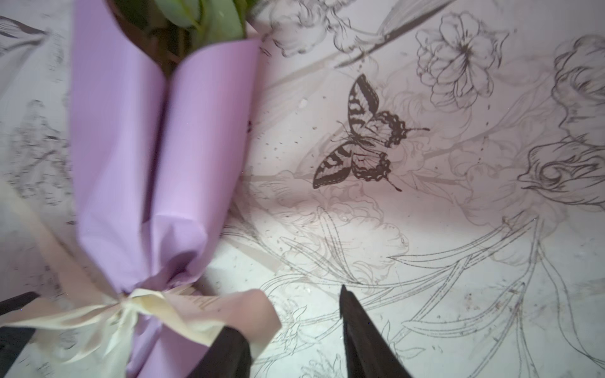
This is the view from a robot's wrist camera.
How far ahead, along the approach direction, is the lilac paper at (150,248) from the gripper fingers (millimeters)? roughly 43 mm
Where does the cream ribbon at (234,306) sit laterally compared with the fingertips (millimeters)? 23 mm to the left
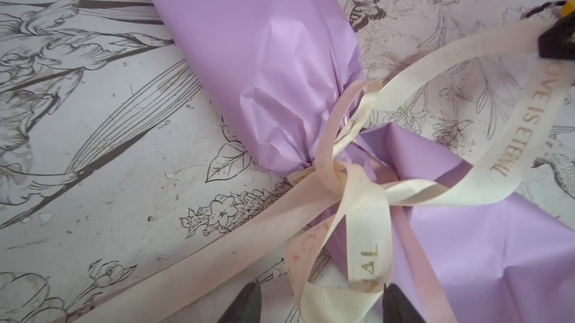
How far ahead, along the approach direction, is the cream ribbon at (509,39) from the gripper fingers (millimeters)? roughly 134 mm
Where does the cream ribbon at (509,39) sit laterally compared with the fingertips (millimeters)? 142 mm to the right
